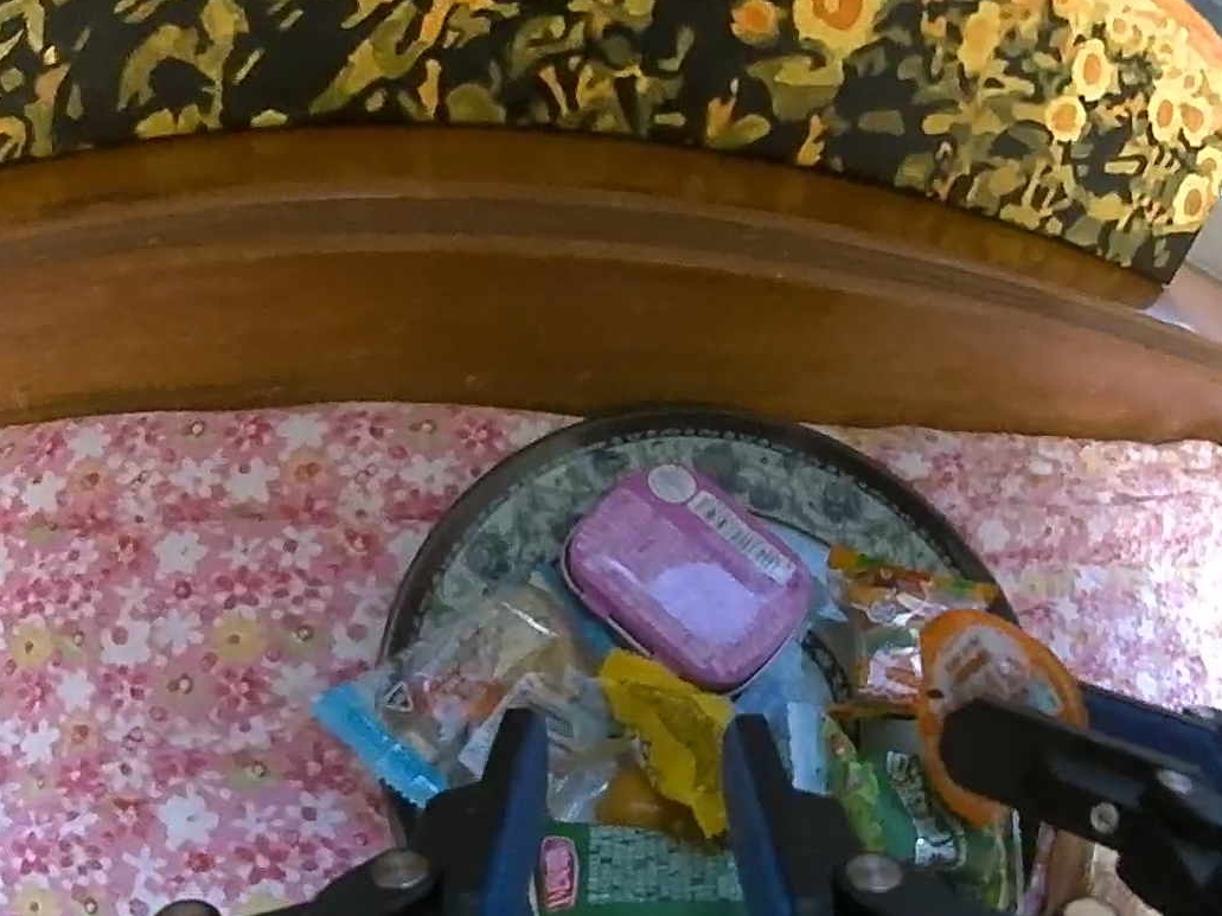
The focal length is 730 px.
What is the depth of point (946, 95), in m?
0.179
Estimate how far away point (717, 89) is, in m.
0.172
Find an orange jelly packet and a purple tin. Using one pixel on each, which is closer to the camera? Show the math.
Orange jelly packet: at (996, 674), depth ≈ 13.6 cm
Purple tin: at (682, 580), depth ≈ 17.6 cm
Comparison: 13.6 < 17.6
Closer: orange jelly packet
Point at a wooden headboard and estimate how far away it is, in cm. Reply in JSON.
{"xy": [541, 283], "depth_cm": 16.7}
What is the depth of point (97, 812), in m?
0.124
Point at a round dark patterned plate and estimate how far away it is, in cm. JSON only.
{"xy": [469, 556], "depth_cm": 17.6}
